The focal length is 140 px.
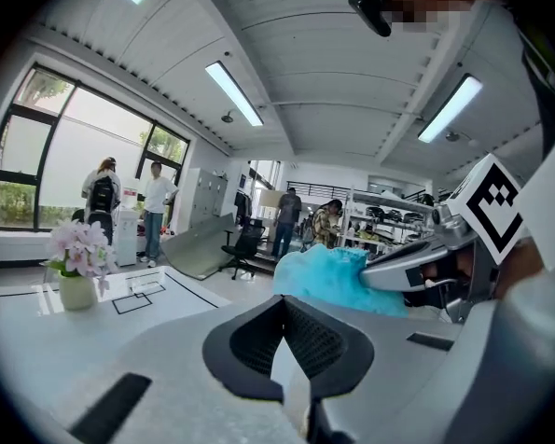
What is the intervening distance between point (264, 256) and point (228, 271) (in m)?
1.029

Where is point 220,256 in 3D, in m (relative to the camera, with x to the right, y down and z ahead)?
(-1.120, 0.685, 2.622)

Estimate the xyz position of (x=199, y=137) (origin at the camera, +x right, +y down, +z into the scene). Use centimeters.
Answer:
(-182.1, -196.4, 277.0)

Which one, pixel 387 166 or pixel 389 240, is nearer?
pixel 389 240

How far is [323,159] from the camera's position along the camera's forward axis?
9.998 feet

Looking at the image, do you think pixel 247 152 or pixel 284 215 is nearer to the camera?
pixel 284 215

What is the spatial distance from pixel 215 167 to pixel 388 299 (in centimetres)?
411.6

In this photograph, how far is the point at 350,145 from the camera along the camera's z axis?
253.7 centimetres

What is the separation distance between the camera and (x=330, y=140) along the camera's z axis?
2568 mm

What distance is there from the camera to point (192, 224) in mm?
2658

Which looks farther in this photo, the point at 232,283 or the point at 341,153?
the point at 341,153

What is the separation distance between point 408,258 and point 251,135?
3.585 m

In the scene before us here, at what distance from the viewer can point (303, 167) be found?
6.417 m

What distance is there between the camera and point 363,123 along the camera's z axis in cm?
183.4

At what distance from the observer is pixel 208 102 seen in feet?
6.236

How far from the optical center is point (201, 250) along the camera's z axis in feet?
8.175

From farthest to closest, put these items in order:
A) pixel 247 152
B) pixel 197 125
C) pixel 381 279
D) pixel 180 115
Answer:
pixel 247 152
pixel 197 125
pixel 180 115
pixel 381 279

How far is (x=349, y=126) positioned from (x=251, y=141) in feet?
7.464

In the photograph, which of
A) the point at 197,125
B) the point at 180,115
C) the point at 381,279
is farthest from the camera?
the point at 197,125

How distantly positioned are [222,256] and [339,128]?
3.286m

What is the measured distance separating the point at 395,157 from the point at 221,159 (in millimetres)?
4296

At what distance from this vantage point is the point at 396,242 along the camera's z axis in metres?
2.101

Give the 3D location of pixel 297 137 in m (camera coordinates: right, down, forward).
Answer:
(0.411, -1.816, 2.754)
